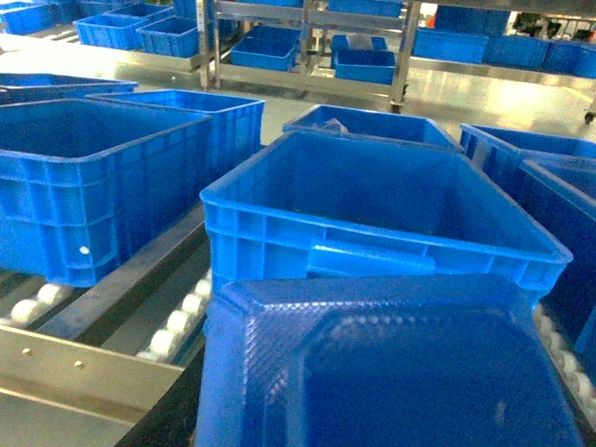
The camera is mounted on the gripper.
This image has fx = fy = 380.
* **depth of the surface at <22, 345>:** 366 millimeters
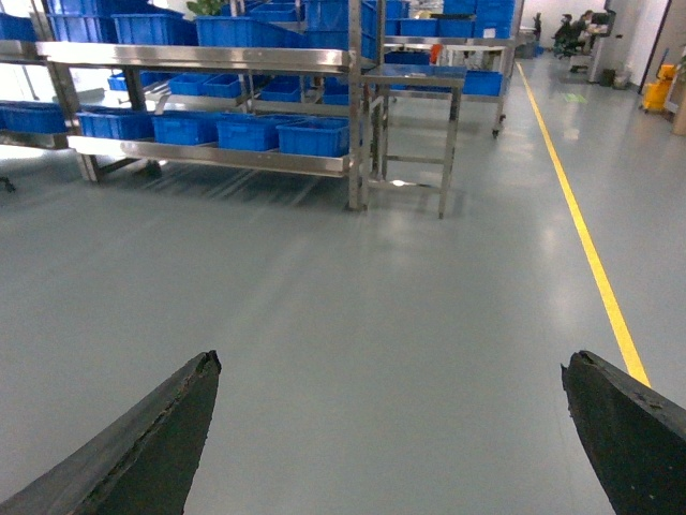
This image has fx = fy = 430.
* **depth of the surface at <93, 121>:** 2681 millimeters
